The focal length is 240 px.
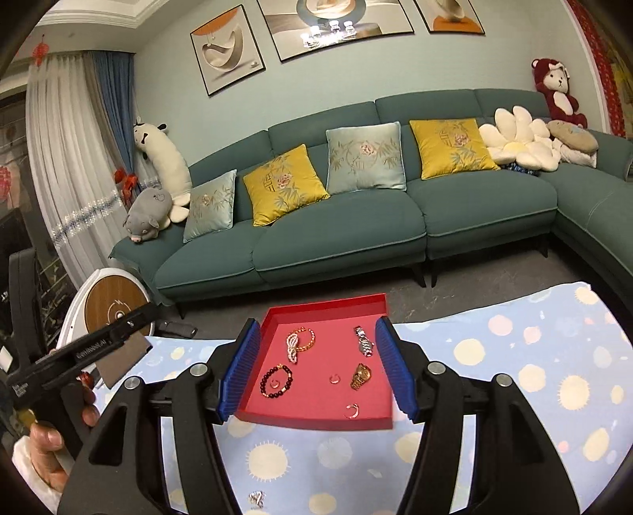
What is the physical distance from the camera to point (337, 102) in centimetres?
134.4

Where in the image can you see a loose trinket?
[256,498]

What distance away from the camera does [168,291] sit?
117.1 centimetres

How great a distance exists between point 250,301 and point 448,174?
1.262 metres

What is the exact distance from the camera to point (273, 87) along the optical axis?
135.3 centimetres

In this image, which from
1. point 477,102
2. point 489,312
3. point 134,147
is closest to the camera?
point 489,312

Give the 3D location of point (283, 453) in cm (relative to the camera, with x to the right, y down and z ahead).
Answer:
(-4.5, 27.1, 25.3)

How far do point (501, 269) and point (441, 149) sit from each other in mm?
652

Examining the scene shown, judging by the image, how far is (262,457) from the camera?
252mm

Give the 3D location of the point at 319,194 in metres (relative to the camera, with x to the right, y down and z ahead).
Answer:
(0.012, -0.320, 1.225)

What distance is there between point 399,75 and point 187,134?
5.324 ft

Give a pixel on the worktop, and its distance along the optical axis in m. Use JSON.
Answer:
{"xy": [514, 356], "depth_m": 0.255}

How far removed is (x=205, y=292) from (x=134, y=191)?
1.105 metres

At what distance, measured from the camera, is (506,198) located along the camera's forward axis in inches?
28.50

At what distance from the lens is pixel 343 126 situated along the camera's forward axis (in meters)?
1.302

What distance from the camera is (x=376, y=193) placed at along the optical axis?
3.559 ft

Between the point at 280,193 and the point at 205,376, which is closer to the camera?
the point at 205,376

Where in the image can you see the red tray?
(316, 418)

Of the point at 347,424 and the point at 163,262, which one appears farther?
the point at 163,262

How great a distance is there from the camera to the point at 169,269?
1.163m
